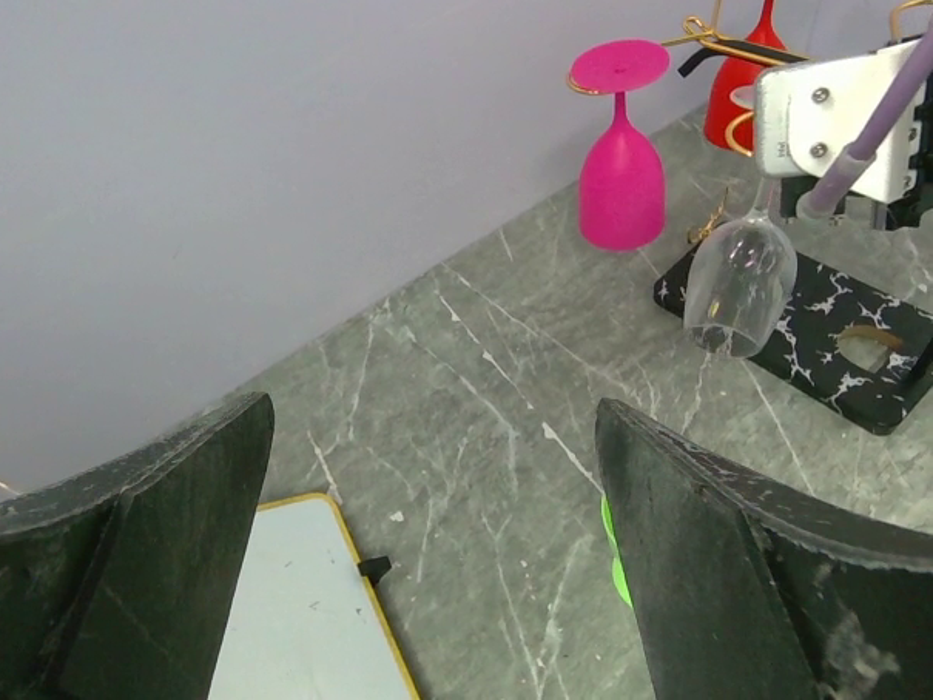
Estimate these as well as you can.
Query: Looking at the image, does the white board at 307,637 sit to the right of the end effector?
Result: nope
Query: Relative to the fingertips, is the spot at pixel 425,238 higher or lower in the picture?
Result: higher
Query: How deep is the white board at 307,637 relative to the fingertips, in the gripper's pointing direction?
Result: 4.7cm
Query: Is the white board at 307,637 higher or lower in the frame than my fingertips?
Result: lower
